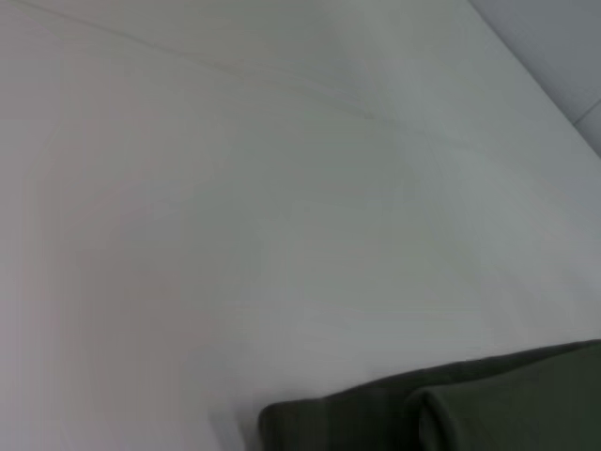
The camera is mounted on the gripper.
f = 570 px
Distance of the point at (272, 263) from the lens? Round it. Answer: 31 centimetres
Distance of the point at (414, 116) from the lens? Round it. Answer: 58 centimetres
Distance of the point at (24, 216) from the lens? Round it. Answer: 24 centimetres
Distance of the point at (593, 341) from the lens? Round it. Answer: 46 centimetres
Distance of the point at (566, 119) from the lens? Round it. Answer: 101 centimetres
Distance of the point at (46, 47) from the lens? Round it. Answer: 32 centimetres
